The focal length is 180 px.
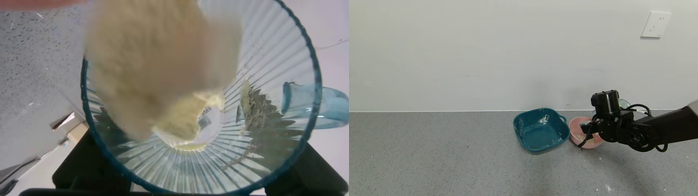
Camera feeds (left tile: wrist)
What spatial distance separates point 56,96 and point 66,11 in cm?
28.9

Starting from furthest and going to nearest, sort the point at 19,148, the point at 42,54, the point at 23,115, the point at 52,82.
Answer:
the point at 19,148
the point at 23,115
the point at 52,82
the point at 42,54

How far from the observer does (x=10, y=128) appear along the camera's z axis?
1.255 feet

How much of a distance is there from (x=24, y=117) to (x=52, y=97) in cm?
6.8

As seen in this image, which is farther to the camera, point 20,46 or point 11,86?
point 11,86

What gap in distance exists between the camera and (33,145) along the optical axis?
692mm

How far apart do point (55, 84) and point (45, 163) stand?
0.767 metres

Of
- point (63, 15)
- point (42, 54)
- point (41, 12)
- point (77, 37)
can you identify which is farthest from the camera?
point (77, 37)

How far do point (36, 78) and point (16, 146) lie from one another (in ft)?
1.273

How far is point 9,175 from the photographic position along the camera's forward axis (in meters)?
0.702

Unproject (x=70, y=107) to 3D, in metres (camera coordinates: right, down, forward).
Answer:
(-0.371, 0.027, 0.636)

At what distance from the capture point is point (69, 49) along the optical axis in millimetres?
290

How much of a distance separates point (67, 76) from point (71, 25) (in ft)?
0.557

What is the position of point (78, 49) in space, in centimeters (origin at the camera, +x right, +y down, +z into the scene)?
(-17.0, -9.0, 31.6)

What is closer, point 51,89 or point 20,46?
point 20,46

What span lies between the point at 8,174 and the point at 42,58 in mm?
720

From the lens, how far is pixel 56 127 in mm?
708

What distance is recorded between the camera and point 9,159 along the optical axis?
1.933 feet

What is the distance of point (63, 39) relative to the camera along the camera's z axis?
258 mm

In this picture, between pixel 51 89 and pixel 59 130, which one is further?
pixel 59 130

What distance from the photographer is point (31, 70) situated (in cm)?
25.9

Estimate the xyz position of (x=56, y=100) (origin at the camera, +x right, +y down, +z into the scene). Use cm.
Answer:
(-30.1, 0.1, 45.3)

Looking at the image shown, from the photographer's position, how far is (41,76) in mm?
296
